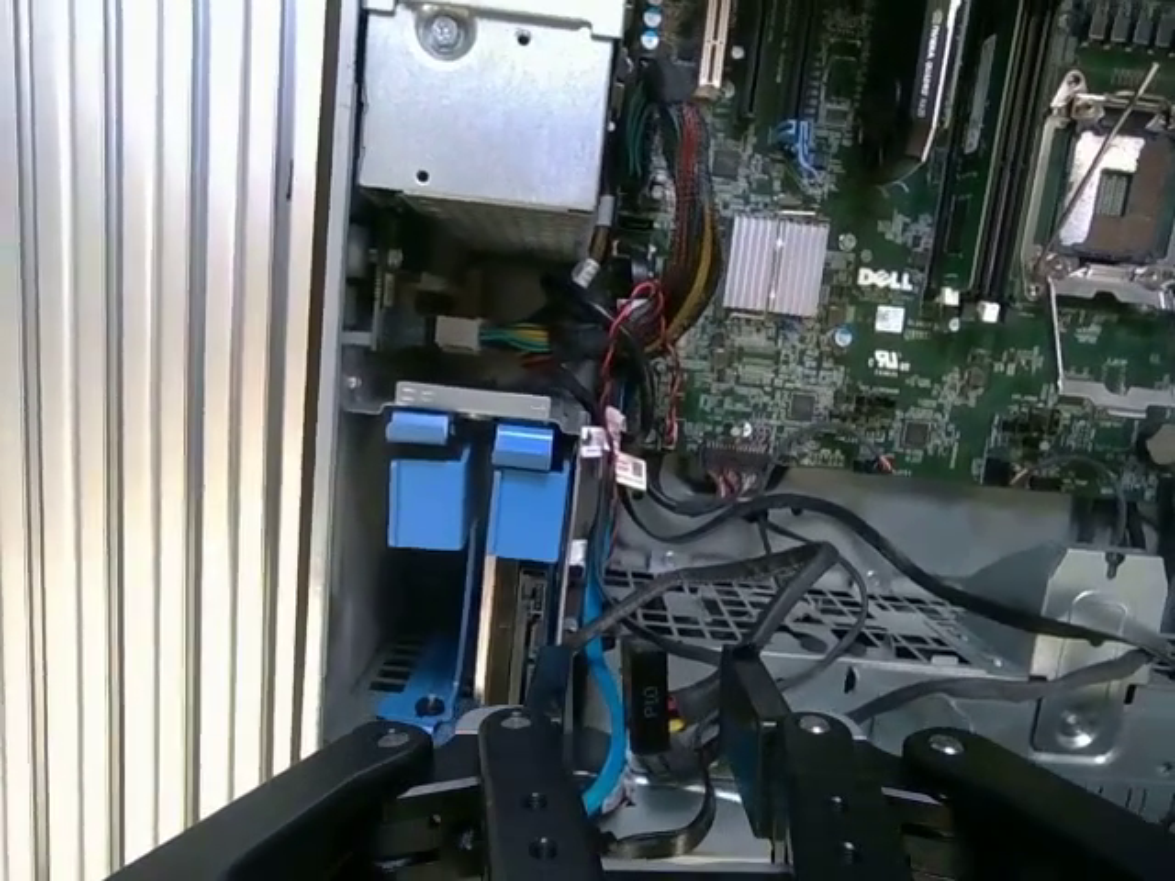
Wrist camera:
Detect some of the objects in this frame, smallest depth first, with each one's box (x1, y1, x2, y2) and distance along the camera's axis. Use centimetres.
- black cable: [602, 760, 718, 859], 19.8 cm
- black cable: [848, 650, 1149, 725], 25.4 cm
- black cable: [604, 600, 722, 666], 27.4 cm
- black RAM slot: [977, 0, 1056, 303], 32.2 cm
- green motherboard: [677, 0, 1175, 499], 32.8 cm
- black RAM slot: [927, 0, 991, 292], 33.0 cm
- silver metal heatsink: [723, 215, 830, 318], 33.1 cm
- black cable: [648, 457, 738, 518], 35.1 cm
- black cable: [1125, 503, 1147, 551], 36.5 cm
- black cable: [777, 556, 870, 692], 37.1 cm

